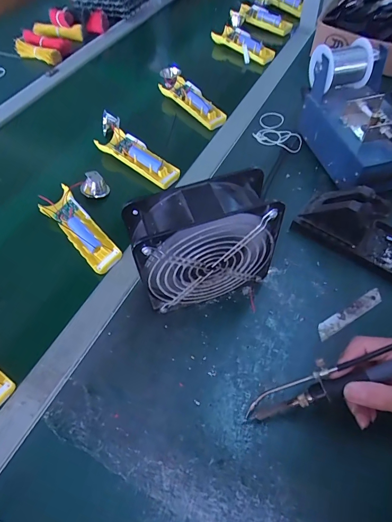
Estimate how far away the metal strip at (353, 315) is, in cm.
40.0
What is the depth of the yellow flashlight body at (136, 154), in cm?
54.8
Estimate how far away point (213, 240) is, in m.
0.336
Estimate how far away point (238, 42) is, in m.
0.733
